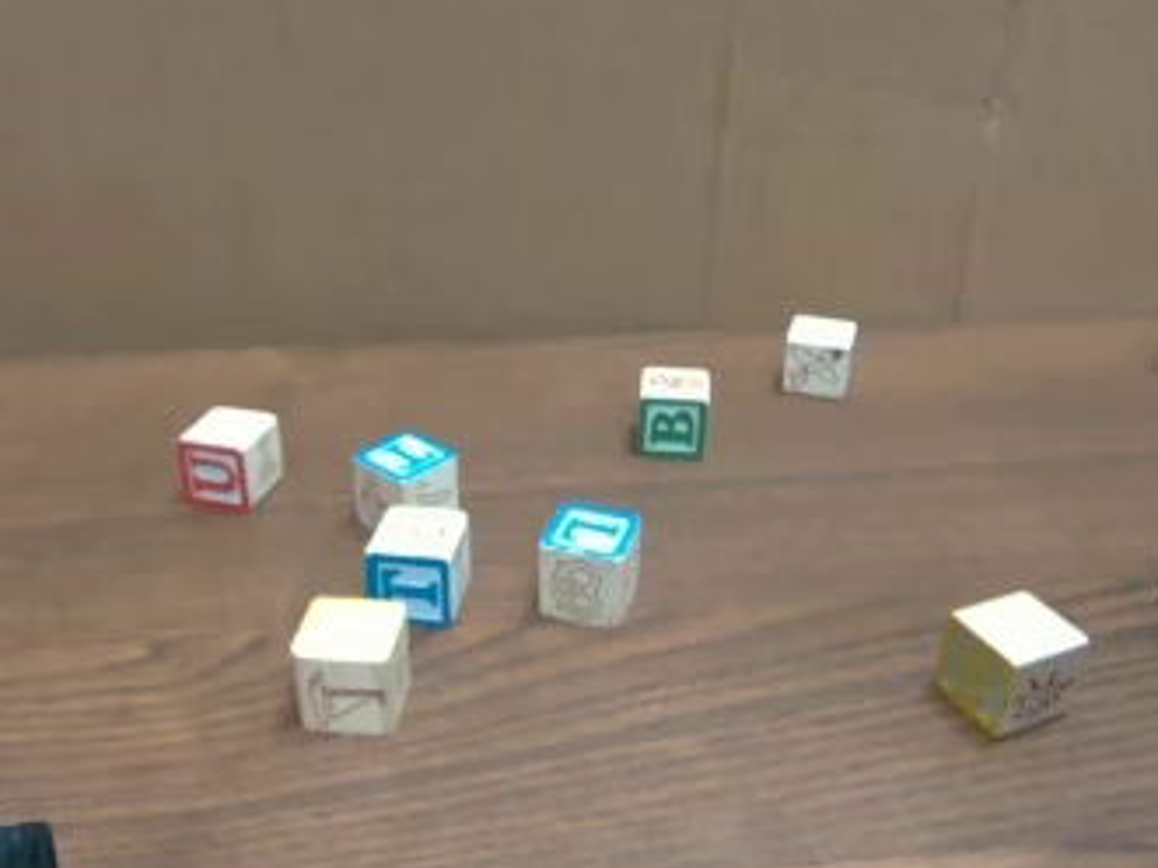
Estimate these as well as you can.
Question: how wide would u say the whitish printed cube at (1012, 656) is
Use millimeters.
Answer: 42

